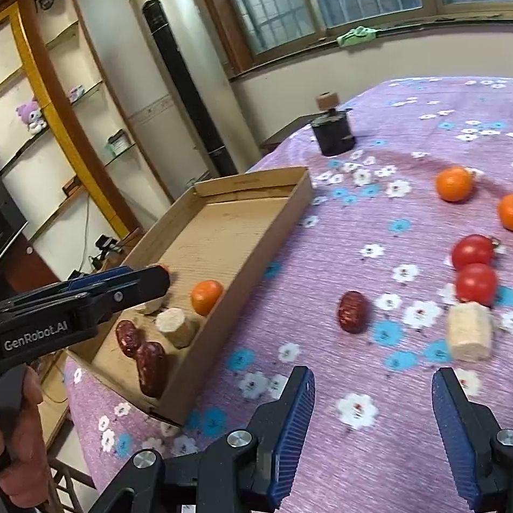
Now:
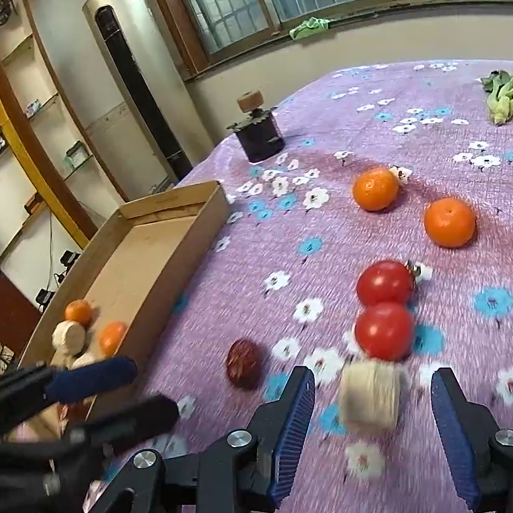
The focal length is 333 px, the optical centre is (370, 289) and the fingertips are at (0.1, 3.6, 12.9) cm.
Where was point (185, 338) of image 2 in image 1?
[282, 296]
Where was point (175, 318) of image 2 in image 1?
[269, 280]
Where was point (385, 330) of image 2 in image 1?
[479, 283]
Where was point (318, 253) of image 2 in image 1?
[408, 231]
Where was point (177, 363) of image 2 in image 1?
[276, 317]
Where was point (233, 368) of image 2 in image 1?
[346, 313]
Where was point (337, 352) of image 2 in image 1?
[434, 303]
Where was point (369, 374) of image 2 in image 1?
[472, 312]
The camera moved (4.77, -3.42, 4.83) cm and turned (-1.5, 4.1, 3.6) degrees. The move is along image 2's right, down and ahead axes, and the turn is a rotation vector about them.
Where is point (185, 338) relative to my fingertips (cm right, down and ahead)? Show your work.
Match in image 1: (282, 296)
Lens distortion: too large to triangulate
Depth by eye ≈ 22.7 cm
Right of the camera ≈ -14.4 cm
Down from the camera ≈ 3.7 cm
From the fingertips = (right, down, depth) - fingertips = (-14.4, 3.7, 22.7) - (0.1, 3.6, 12.9) = (-14.5, 0.1, 9.8) cm
If I closed now, would that point be between the fingertips? no
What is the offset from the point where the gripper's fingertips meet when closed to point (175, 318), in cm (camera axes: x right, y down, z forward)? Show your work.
Match in image 1: (269, 280)
Lens distortion: too large to triangulate
Depth by eye ≈ 24.6 cm
Right of the camera ≈ -16.5 cm
Down from the camera ≈ 2.4 cm
From the fingertips = (right, down, depth) - fingertips = (-16.5, 2.4, 24.6) - (0.1, 3.6, 12.9) = (-16.6, -1.2, 11.7) cm
If I closed now, would that point be between the fingertips? no
